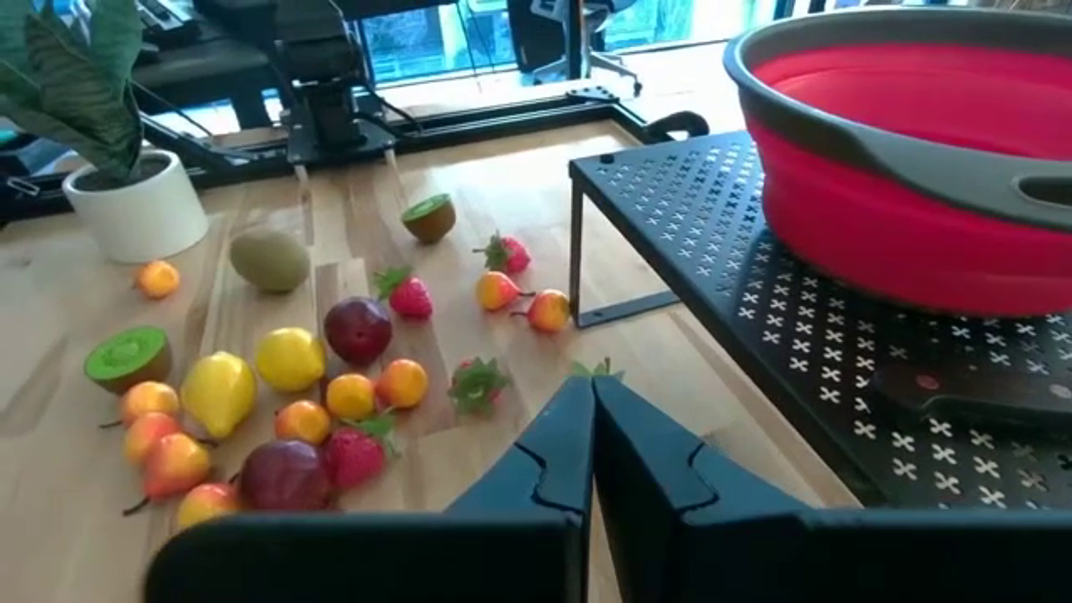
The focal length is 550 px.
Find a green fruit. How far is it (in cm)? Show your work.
Position in the image: (270, 257)
Endpoints: (269, 230), (269, 290)
Size in pixels = 290 − 230 = 60 px
True size ≈ 5.1 cm
Depth = focal length × true size / size in pixels = 550 × 5.1 / 60 = 46.8 cm
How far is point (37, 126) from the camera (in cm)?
43.6
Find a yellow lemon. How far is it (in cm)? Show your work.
Position in the image: (288, 359)
Endpoints: (255, 360), (324, 360)
Size in pixels = 324 − 255 = 69 px
True size ≈ 4.5 cm
Depth = focal length × true size / size in pixels = 550 × 4.5 / 69 = 35.9 cm
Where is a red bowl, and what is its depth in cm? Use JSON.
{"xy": [907, 101], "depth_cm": 29.1}
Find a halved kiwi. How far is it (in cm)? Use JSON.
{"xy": [128, 360], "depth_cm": 36.5}
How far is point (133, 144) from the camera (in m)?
0.485
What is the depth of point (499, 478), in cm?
6.5
